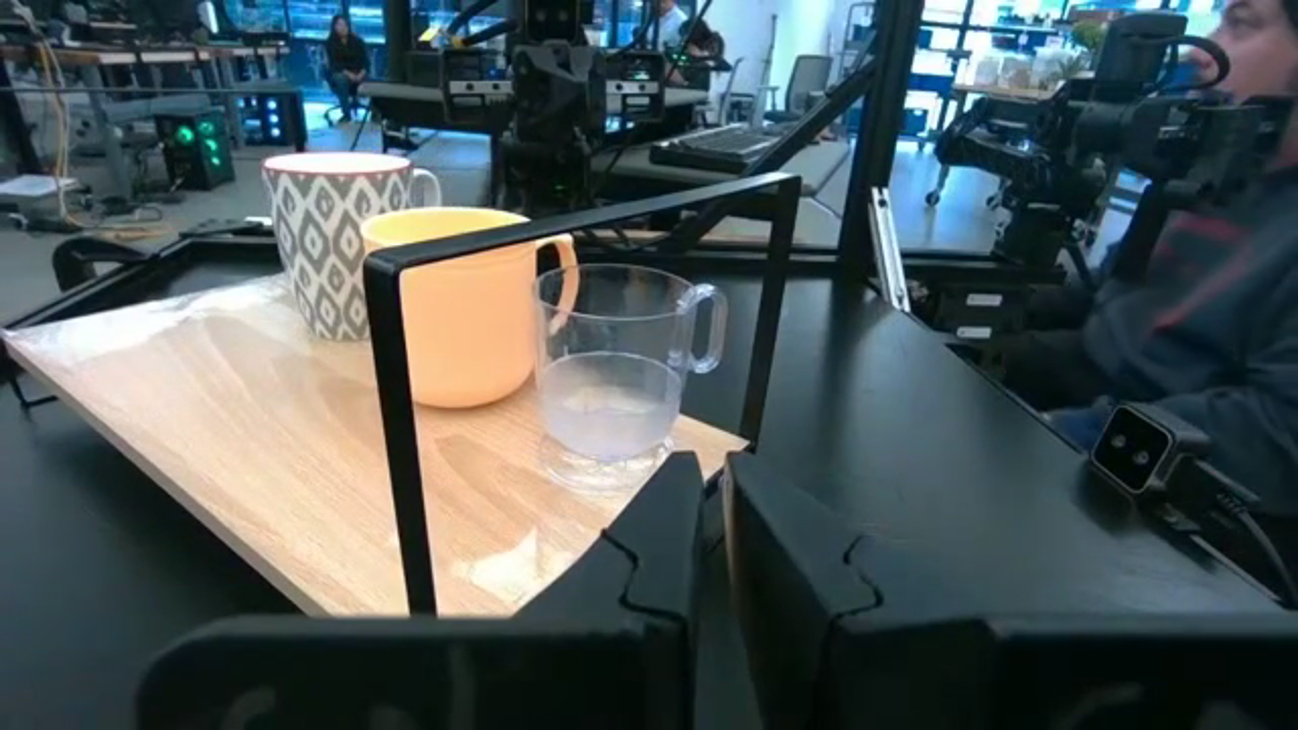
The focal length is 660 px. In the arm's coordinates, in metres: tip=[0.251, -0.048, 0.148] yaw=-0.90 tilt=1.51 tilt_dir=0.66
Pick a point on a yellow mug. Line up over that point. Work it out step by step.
Yellow mug: at (467, 295)
Going straight down, the gripper lands: below the picture
Gap right in the picture: about -0.098 m
Gap up in the picture: about 0.210 m
Picture right, in the arm's axes = (cos(yaw), sin(yaw)) = (cos(-0.90), sin(-0.90)) = (0.622, -0.783)
Picture up, in the arm's axes = (-sin(yaw), cos(yaw)) = (0.783, 0.622)
Move = gap right * picture right + gap up * picture up = -0.098 * (0.622, -0.783) + 0.210 * (0.783, 0.622) = (0.103, 0.207) m
Goal = tip + move = (0.251, -0.048) + (0.103, 0.207) = (0.354, 0.159) m
Distance to move = sqrt(0.103^2 + 0.207^2) = 0.231 m
Lined up before moving (within 0.02 m)? 0.231 >= 0.02, so no
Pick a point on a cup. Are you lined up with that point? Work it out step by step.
Cup: at (331, 189)
Going straight down, the gripper lands: below the picture
Gap right in the picture: about -0.195 m
Gap up in the picture: about 0.290 m
Picture right, in the arm's axes = (cos(yaw), sin(yaw)) = (cos(-0.90), sin(-0.90)) = (0.622, -0.783)
Picture up, in the arm's axes = (-sin(yaw), cos(yaw)) = (0.783, 0.622)
Move = gap right * picture right + gap up * picture up = -0.195 * (0.622, -0.783) + 0.290 * (0.783, 0.622) = (0.106, 0.333) m
Goal = tip + move = (0.251, -0.048) + (0.106, 0.333) = (0.357, 0.285) m
Distance to move = sqrt(0.106^2 + 0.333^2) = 0.349 m
Lined up (within 0.02 m)? 0.349 >= 0.02, so no
